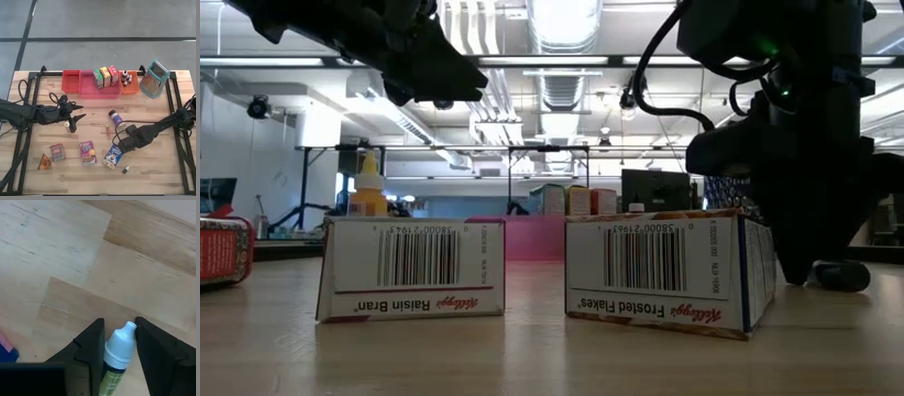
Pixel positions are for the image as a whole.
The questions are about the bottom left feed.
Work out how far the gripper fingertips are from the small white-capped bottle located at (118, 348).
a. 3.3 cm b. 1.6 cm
b
